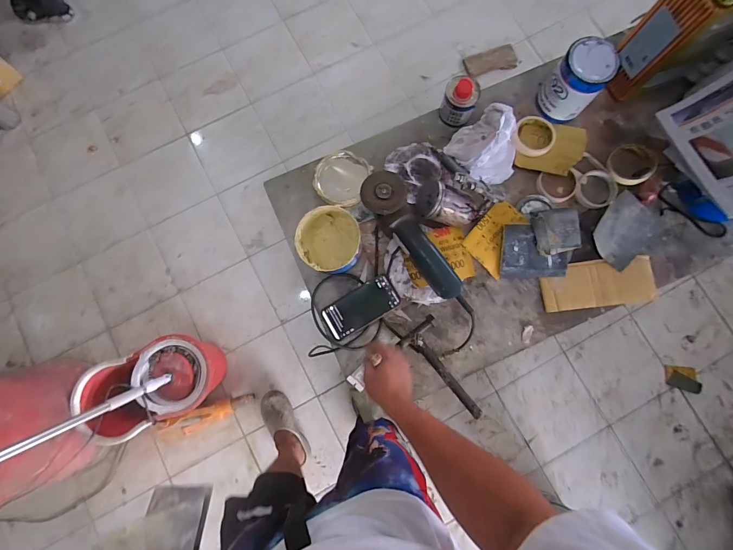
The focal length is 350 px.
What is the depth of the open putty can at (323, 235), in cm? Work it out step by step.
Opposite edges: (327, 205), (327, 273)
True span across the view ≈ 14.2 cm
Apparent span = 273 − 205 = 68 px
Distance from the camera = focal length × true span ÷ apparent span = 350 × 14.2 ÷ 68 = 73.1 cm
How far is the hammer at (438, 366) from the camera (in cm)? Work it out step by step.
Opposite edges: (401, 337), (481, 415)
True span across the view ≈ 22.5 cm
Apparent span = √((481 − 401)² + (415 − 337)²) = 112 px
Distance from the camera = focal length × true span ÷ apparent span = 350 × 22.5 ÷ 112 = 70.3 cm
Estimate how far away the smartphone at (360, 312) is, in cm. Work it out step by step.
Opposite edges: (326, 329), (393, 286)
True span across the view ≈ 16.5 cm
Apparent span = √((393 − 326)² + (329 − 286)²) = 80 px
Distance from the camera = focal length × true span ÷ apparent span = 350 × 16.5 ÷ 80 = 72.2 cm
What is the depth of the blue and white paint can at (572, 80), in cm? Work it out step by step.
Opposite edges: (609, 41), (545, 118)
True span across the view ≈ 20.9 cm
Apparent span = √((609 − 545)² + (118 − 41)²) = 100 px
Distance from the camera = focal length × true span ÷ apparent span = 350 × 20.9 ÷ 100 = 73.1 cm
